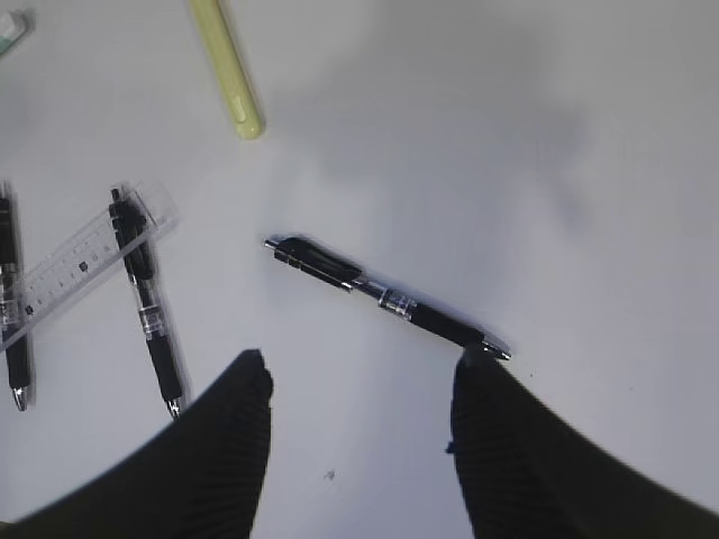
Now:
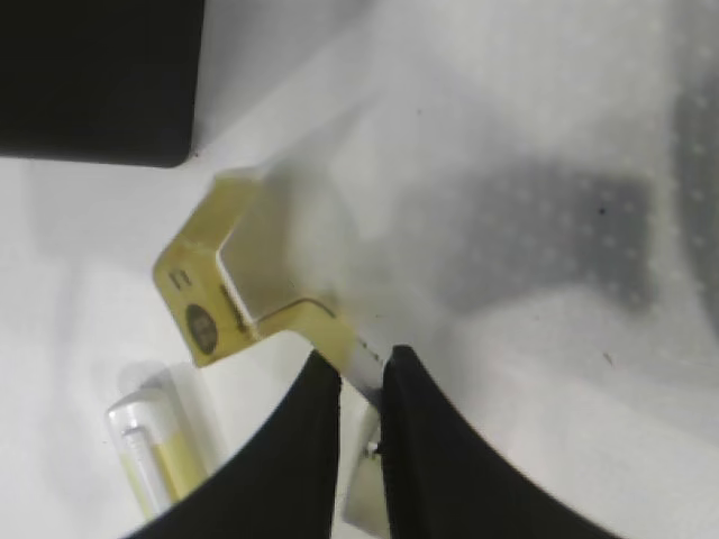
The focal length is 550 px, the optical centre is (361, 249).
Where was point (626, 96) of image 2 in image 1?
out of view
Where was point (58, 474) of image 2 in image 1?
out of view
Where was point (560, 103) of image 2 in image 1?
out of view
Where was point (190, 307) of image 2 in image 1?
out of view
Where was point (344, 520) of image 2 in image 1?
out of view
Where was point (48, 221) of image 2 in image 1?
out of view
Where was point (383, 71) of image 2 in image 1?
out of view
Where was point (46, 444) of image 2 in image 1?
out of view
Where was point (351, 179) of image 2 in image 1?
out of view
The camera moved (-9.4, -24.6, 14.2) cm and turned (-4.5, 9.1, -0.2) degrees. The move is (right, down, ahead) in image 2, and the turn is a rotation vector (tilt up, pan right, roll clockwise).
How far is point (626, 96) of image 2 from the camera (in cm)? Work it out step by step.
In image 1: out of view, so can't triangulate
Estimated depth: about 12.7 cm
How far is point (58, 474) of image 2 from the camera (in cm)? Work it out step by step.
In image 1: out of view, so can't triangulate
Estimated depth: about 15.4 cm
